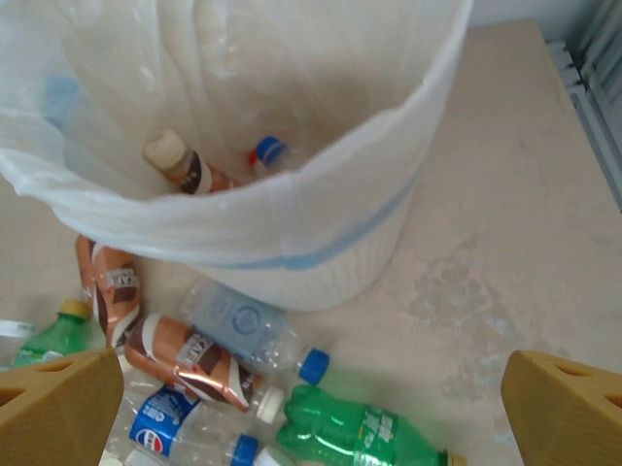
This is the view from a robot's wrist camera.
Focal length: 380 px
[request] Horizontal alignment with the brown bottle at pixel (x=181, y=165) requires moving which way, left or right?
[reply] left
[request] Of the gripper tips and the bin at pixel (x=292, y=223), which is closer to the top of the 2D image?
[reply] the bin at pixel (x=292, y=223)
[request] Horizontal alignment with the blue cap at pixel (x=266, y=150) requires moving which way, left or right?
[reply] left
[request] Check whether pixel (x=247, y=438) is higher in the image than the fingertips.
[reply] no
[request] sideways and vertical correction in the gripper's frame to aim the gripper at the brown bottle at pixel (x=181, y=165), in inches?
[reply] 4.7 left, then 1.2 down
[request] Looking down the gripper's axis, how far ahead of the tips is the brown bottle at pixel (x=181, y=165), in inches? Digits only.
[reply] 10.4
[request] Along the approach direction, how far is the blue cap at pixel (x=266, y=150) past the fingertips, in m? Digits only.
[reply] 0.375
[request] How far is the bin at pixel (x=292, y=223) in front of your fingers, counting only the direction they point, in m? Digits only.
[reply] 0.071
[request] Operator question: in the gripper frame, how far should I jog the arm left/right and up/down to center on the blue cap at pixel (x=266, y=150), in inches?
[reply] 2.2 left, then 1.8 down
